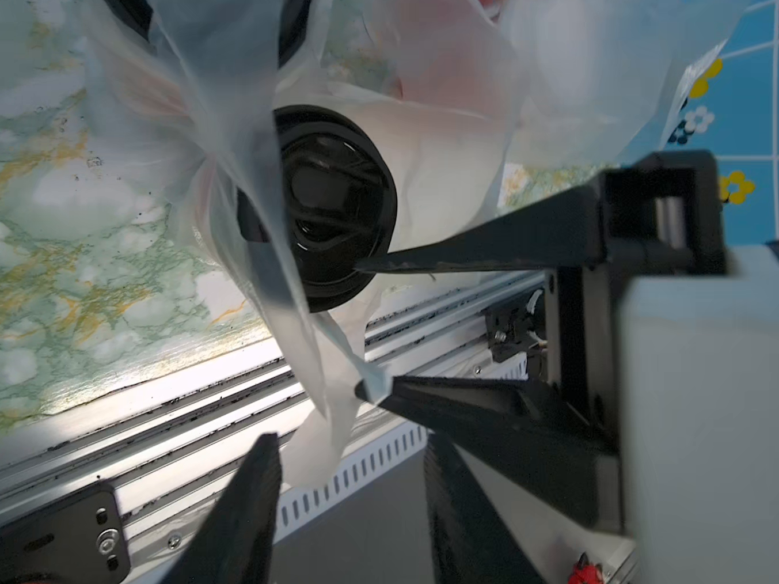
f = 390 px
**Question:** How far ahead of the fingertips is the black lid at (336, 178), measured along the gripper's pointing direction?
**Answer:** Around 9.9 centimetres

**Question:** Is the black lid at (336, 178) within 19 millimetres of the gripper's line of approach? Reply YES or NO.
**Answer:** NO

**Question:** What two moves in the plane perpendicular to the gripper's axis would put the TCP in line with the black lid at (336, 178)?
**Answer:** 0.3 centimetres left, then 3.3 centimetres up

